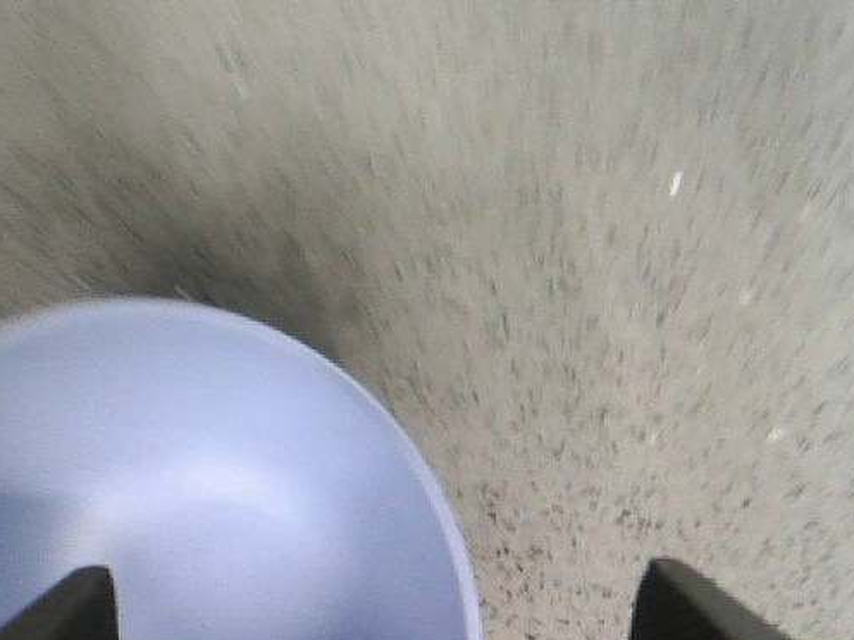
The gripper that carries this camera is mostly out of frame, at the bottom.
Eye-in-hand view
Input: Along the line the hand is pointing, how far ahead of the fingertips does the matte blue bowl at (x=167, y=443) lie in meters?
Output: 0.124m more.
Input: left shift needed to align gripper with the matte blue bowl? (yes/no)
Output: yes
